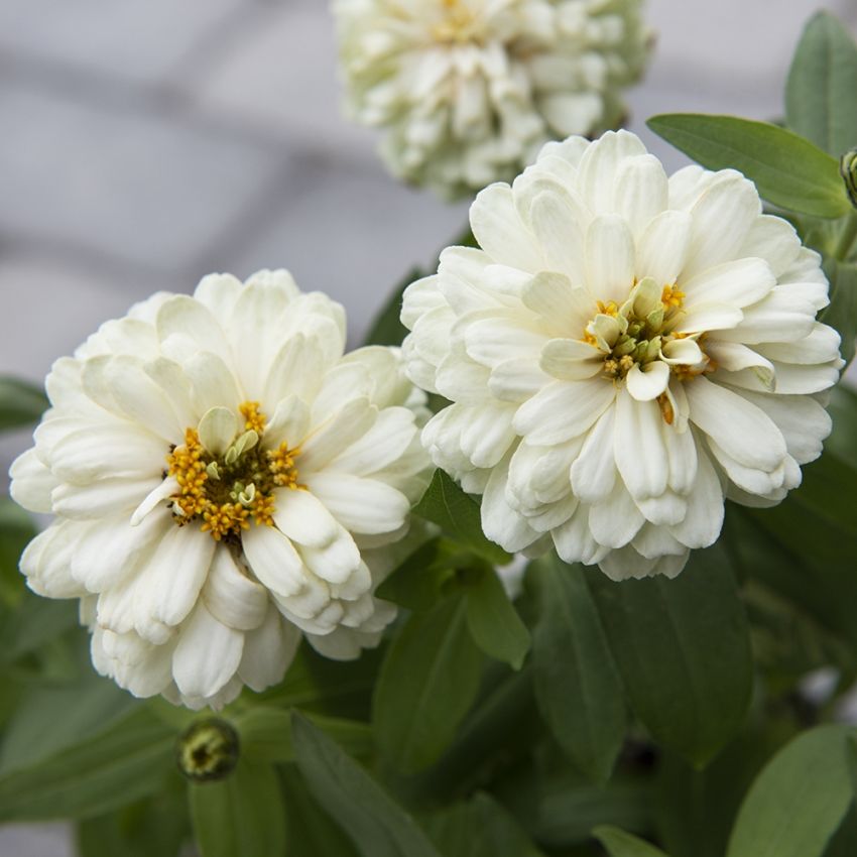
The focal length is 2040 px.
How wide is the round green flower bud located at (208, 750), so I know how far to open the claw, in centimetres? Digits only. 1.0
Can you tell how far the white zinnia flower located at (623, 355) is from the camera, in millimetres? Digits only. 285
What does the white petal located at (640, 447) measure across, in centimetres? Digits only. 0.7
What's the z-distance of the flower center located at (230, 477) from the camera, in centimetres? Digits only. 30.2
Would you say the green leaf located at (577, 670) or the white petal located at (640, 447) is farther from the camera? green leaf
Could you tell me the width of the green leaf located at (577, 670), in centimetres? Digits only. 1.3
